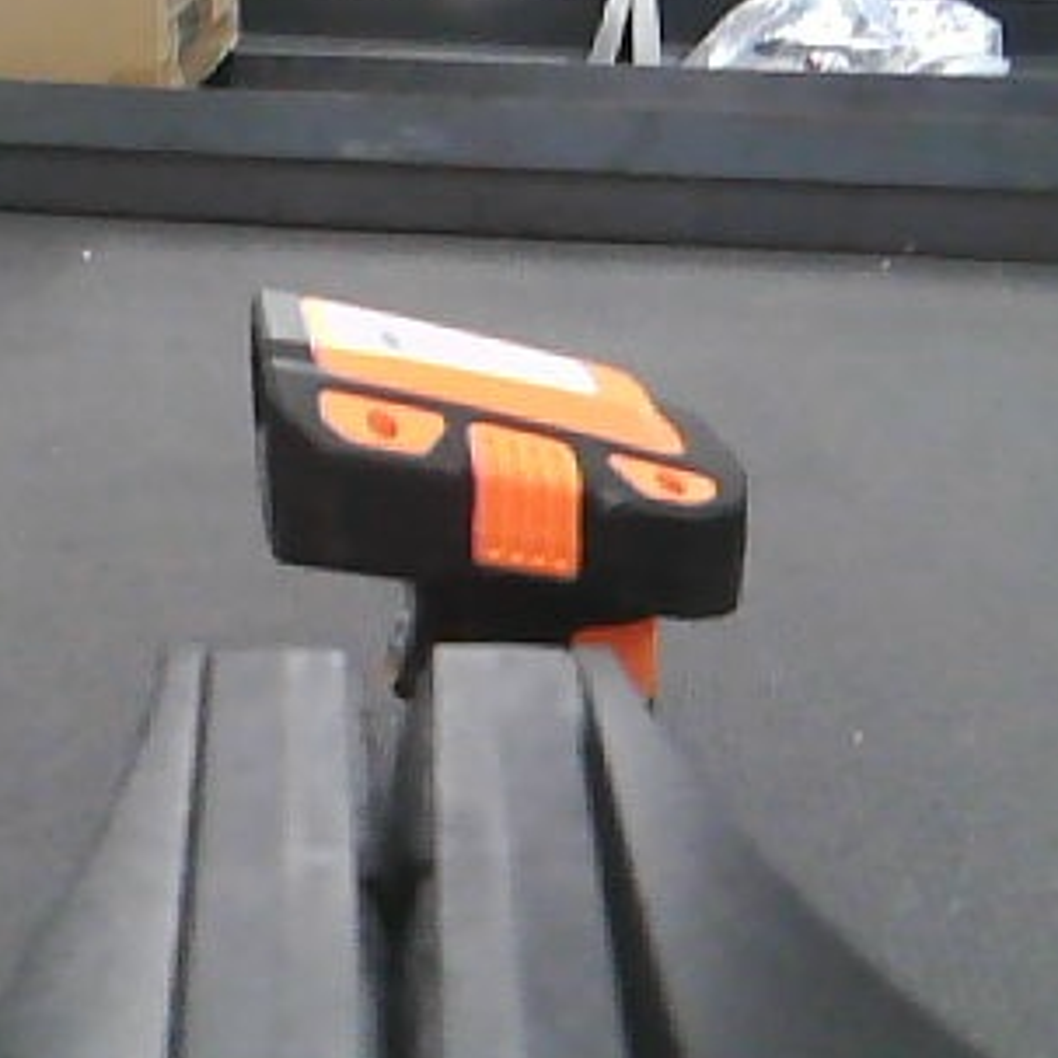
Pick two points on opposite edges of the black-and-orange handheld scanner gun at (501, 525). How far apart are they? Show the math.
Real size ≈ 9.4 cm
Opposite edges: (260, 470), (737, 580)
Apparent size = √((737 − 260)² + (580 − 470)²) = 490 px
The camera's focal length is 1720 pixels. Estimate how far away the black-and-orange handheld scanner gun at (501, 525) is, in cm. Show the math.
Distance = focal length × real size ÷ apparent size = 1720 × 9.4 ÷ 490 = 33.0 cm
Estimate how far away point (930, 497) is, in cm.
67.9
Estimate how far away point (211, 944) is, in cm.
8.7
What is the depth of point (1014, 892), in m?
0.462
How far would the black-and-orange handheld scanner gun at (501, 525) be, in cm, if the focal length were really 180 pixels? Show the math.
Distance = focal length × real size ÷ apparent size = 180 × 9.4 ÷ 490 = 3.5 cm
